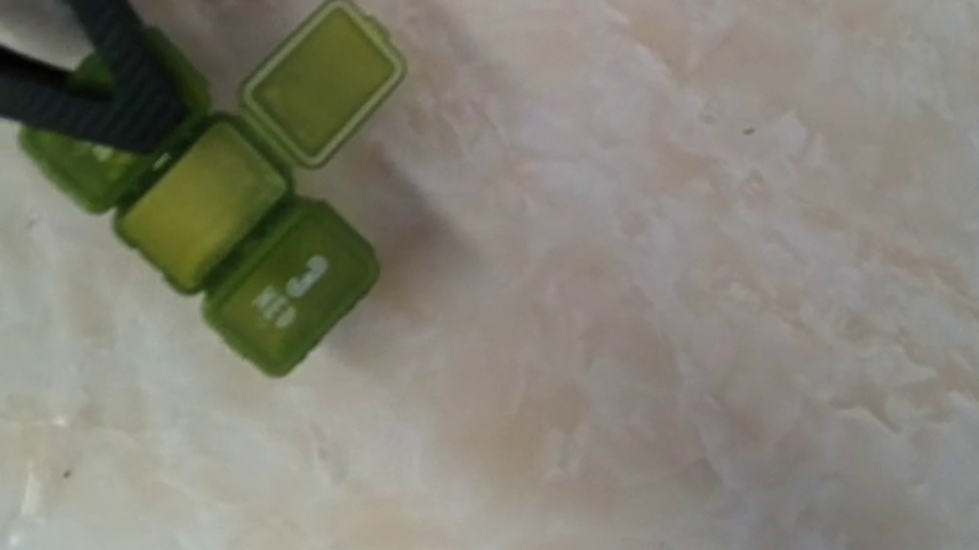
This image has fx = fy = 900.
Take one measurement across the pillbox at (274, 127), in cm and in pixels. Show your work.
Real size ≈ 8.5 cm
Opposite edges: (147, 260), (377, 21)
Apparent size = sqrt((377 - 147)^2 + (260 - 21)^2) = 332 px
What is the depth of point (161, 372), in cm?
23.7
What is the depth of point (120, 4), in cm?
18.3
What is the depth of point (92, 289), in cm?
23.9
